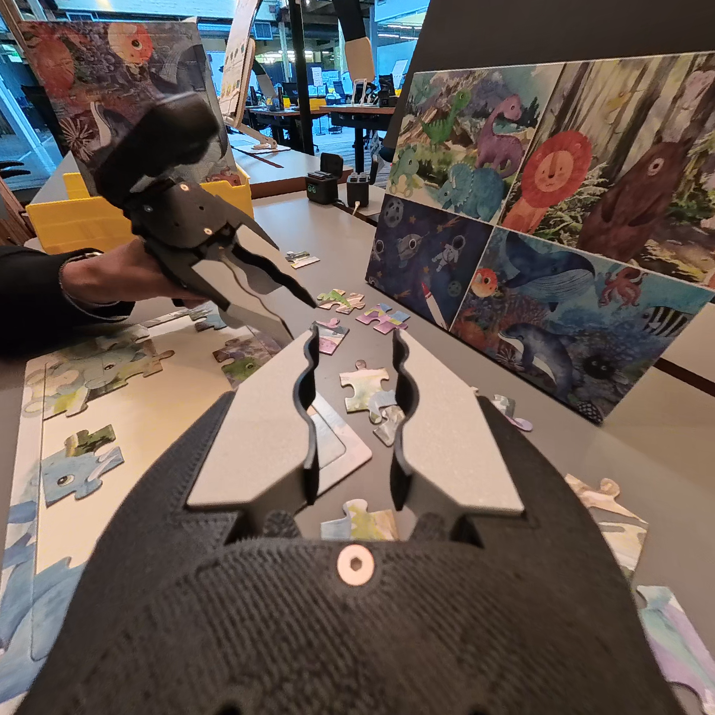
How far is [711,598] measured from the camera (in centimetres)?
15.6

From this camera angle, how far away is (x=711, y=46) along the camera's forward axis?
6.48 inches

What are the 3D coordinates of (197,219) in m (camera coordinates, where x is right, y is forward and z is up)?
(-0.135, 0.252, 0.116)

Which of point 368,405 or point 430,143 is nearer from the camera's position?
point 368,405

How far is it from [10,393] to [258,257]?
10.24 inches

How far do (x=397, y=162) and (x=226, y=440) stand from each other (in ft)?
1.198

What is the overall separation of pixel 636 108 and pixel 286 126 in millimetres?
4813

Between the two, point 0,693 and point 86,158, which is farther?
point 86,158

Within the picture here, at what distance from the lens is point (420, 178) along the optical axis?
1.050 feet

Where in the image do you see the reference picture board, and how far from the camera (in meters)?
[542, 232], 0.243 meters

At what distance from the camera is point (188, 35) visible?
0.434 meters

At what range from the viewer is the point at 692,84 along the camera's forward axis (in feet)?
0.561

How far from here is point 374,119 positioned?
7.600ft

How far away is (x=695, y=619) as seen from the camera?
15.0 centimetres

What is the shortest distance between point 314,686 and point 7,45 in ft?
23.566

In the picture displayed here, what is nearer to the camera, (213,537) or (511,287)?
(213,537)

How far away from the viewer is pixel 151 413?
25.3cm

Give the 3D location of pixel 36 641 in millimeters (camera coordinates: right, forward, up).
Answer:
(-160, 149, -142)
